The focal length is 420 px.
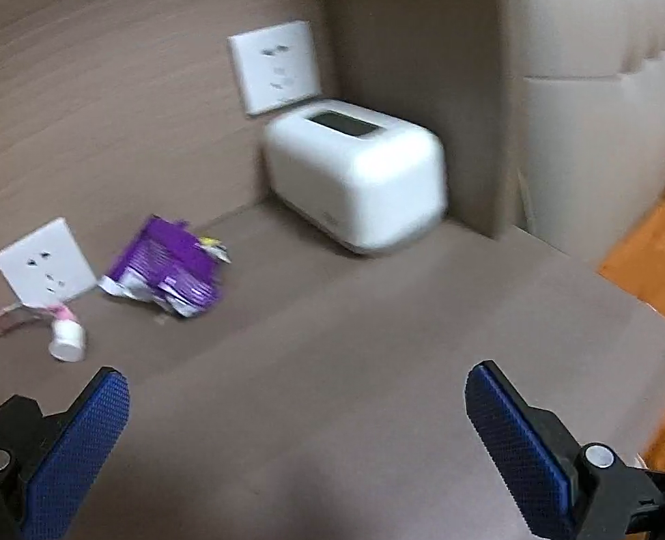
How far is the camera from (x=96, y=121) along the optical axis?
0.318 m

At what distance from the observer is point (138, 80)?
323 millimetres

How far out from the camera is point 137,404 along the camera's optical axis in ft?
0.891

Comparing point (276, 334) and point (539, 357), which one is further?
point (276, 334)

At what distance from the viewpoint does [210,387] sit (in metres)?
0.279

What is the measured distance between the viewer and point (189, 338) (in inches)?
12.53

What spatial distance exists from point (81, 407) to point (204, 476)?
0.175m

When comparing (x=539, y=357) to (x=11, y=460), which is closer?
(x=11, y=460)

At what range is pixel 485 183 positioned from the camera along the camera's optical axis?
0.336 metres

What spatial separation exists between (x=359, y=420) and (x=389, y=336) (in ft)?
0.230

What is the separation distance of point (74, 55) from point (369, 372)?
1.156ft

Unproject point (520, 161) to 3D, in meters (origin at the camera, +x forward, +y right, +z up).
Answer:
(0.319, 0.160, 0.089)

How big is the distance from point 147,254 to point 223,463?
19.7cm

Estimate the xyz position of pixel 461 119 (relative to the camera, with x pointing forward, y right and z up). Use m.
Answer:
(0.321, 0.109, 0.123)

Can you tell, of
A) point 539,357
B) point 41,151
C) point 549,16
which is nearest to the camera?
point 539,357

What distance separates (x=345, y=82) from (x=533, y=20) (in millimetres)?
244

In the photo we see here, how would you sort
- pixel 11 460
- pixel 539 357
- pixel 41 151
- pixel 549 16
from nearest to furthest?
pixel 11 460, pixel 539 357, pixel 41 151, pixel 549 16

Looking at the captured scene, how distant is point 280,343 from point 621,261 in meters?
0.630

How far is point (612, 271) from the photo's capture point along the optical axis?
599mm

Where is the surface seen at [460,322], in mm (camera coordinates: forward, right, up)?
(296, 94, -39)

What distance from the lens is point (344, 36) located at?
15.07 inches

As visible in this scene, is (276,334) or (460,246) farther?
(460,246)

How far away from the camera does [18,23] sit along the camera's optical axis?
22.9 cm
